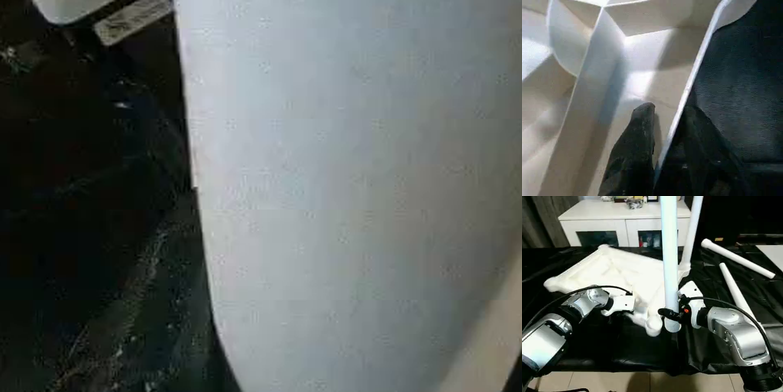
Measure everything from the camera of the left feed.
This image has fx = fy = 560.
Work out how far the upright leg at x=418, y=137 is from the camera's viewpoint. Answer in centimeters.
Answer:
The upright leg at x=418, y=137 lies at roughly 4.5 cm from the camera.
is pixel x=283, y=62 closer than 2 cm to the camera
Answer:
no
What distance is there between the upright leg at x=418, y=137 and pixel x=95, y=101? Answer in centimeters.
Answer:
distance from the upright leg at x=418, y=137 to pixel x=95, y=101 is roughly 27.2 cm
